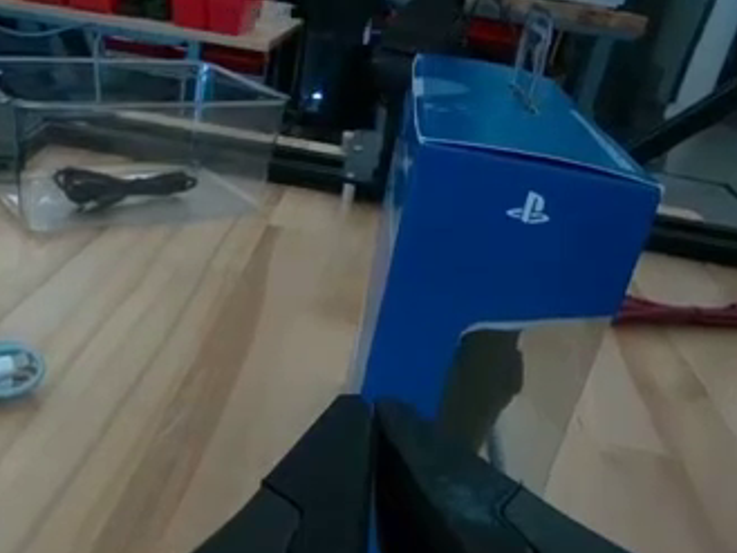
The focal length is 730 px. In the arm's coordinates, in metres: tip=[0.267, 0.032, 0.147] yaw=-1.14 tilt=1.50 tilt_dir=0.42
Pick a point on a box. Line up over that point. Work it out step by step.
Box: at (511, 285)
Where the gripper would land: below the image
Gap right in the image ≈ 0.046 m
Gap up in the image ≈ 0.095 m
Image right, in the arm's axes = (cos(yaw), sin(yaw)) = (cos(-1.14), sin(-1.14)) = (0.418, -0.909)
Image up, in the arm's axes = (-sin(yaw), cos(yaw)) = (0.909, 0.418)
Move = gap right × image right + gap up × image up = 0.046 × (0.418, -0.909) + 0.095 × (0.909, 0.418) = (0.106, -0.002) m
Target = tip + move = (0.267, 0.032) + (0.106, -0.002) = (0.373, 0.030) m
Distance to move = √(0.106² + (-0.002)²) = 0.106 m
Lined up before moving (within 0.02 m)? 0.106 ≥ 0.02, so no
